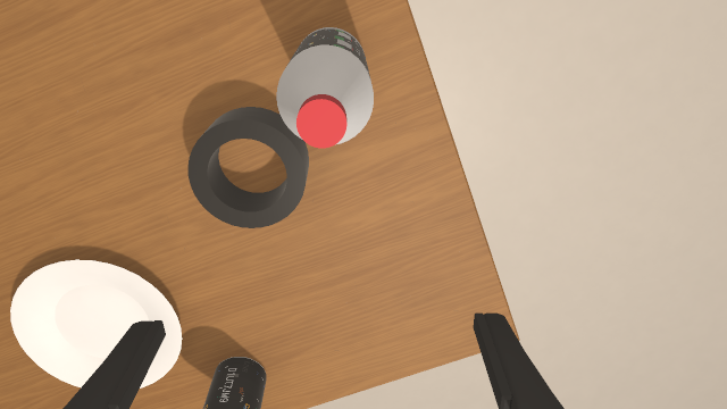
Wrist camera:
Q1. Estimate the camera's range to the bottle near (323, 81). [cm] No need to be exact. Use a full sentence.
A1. The z-distance from the camera to the bottle near (323, 81) is 32 centimeters.

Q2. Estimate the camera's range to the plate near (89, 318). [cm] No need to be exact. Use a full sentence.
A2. The z-distance from the camera to the plate near (89, 318) is 60 centimeters.

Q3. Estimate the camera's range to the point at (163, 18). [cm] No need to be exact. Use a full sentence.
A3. The z-distance from the camera to the point at (163, 18) is 47 centimeters.

